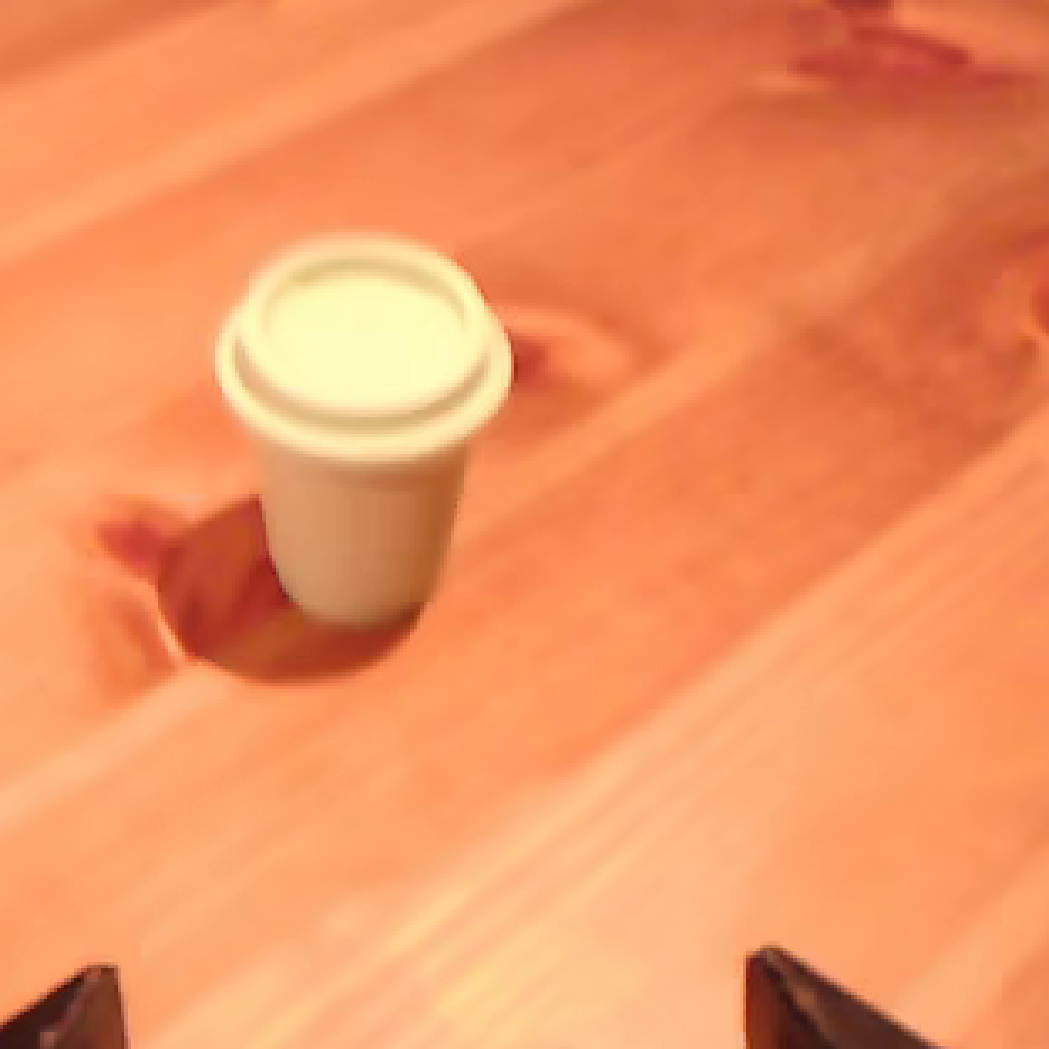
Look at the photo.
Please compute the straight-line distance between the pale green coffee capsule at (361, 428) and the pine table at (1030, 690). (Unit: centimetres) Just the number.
9.9
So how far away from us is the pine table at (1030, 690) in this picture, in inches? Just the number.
8.1
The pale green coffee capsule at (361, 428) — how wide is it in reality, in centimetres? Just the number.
3.3
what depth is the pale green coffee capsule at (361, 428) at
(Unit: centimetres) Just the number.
17.9
